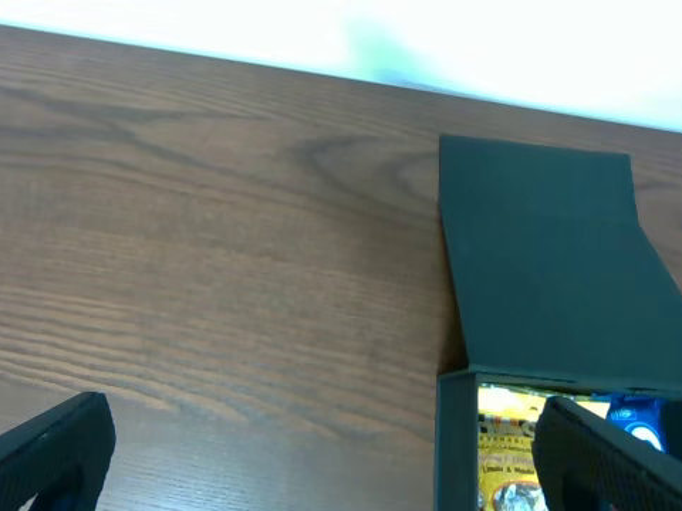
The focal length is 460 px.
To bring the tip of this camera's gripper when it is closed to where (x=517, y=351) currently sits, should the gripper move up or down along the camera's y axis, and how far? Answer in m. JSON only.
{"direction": "down", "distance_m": 0.037}

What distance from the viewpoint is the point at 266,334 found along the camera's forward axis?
1.321 ft

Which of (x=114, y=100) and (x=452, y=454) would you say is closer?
(x=452, y=454)

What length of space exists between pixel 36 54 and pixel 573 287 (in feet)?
1.88

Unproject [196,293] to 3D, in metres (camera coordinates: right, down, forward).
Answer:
(-0.129, 0.034, 0.407)

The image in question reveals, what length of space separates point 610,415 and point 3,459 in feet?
1.39

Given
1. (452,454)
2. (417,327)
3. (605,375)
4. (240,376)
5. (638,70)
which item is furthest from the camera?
(638,70)

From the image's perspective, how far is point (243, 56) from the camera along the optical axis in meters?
0.49

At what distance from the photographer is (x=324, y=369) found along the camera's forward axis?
39.8cm

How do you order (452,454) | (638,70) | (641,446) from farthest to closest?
(638,70) → (452,454) → (641,446)

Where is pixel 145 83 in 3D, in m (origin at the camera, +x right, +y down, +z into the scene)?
(-0.203, -0.179, 0.468)

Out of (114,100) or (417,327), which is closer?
(417,327)

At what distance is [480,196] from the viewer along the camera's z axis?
1.508 ft

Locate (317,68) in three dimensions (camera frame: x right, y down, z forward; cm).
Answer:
(-2.6, -20.1, 49.5)

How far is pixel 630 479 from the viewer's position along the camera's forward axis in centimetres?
6.8

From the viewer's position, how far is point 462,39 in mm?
447

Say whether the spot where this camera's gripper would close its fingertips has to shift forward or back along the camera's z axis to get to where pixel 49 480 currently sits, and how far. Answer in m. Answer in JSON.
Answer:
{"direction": "back", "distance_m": 0.021}

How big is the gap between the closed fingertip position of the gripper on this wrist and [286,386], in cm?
30.9

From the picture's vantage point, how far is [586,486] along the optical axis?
0.264ft

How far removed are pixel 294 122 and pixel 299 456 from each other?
0.32 m

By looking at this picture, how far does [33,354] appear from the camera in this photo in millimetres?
378

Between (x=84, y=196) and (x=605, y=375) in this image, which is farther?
(x=84, y=196)

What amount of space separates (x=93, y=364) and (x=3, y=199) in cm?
18.3

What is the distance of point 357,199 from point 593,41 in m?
0.26

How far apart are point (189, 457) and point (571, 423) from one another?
1.159 ft

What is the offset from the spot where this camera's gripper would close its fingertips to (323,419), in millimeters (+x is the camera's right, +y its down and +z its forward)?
(-10, 104, 291)

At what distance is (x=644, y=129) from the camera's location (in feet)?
1.67
